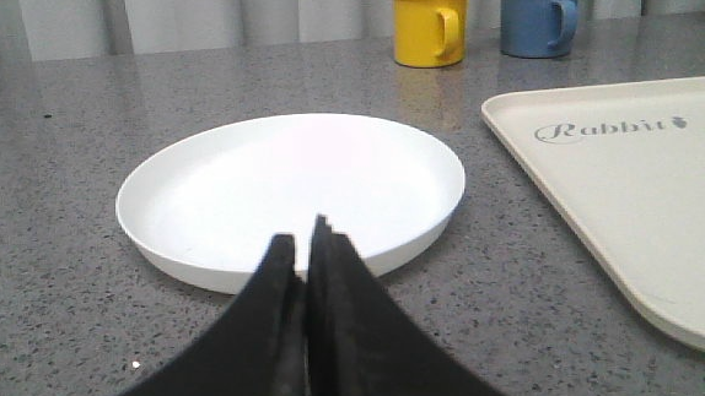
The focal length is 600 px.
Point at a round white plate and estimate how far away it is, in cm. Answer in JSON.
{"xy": [289, 191], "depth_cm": 35.4}
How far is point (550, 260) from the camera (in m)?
0.271
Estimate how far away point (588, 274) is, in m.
0.260
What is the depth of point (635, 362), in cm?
21.2
